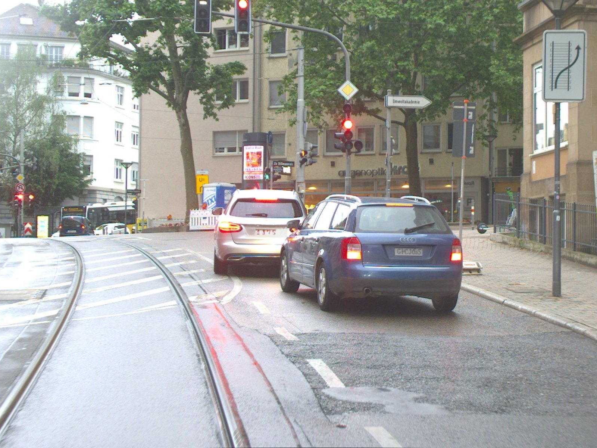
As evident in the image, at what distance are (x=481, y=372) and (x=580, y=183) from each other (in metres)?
17.6

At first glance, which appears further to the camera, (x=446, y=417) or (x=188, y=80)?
(x=188, y=80)

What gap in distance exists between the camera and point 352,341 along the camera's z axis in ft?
42.6

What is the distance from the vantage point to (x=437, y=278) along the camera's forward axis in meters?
15.4

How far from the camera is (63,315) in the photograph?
1495 cm

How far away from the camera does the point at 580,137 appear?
27866 millimetres

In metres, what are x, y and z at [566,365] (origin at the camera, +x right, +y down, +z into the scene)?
(2.45, 1.28, 11.68)

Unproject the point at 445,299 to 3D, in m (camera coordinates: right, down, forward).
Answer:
(1.86, 0.95, 16.13)

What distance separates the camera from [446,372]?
1089cm

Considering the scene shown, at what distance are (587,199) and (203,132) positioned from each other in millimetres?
49683

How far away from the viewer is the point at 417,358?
11592mm

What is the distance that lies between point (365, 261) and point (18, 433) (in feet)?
25.3

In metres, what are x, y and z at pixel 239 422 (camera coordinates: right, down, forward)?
(-0.38, 1.27, 8.23)

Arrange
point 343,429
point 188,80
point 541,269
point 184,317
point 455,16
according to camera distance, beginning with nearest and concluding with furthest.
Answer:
point 343,429 < point 184,317 < point 541,269 < point 455,16 < point 188,80

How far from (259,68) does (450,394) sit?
64.9 metres

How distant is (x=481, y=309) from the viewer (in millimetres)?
16863

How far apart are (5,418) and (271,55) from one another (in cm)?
6606

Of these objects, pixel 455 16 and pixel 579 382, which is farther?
pixel 455 16

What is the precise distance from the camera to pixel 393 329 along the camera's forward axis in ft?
47.3

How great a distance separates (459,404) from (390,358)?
220cm

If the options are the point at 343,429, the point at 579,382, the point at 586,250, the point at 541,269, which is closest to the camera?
the point at 343,429

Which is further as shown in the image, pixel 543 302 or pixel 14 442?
pixel 543 302

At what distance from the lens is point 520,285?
19.9 metres
